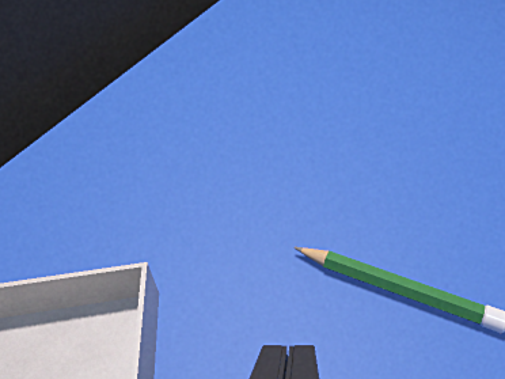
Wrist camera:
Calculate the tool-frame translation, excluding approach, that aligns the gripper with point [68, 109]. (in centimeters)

left 19.7; up 8.6

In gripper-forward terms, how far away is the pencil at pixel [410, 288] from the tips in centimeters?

6.7

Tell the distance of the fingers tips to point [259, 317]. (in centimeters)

6.7

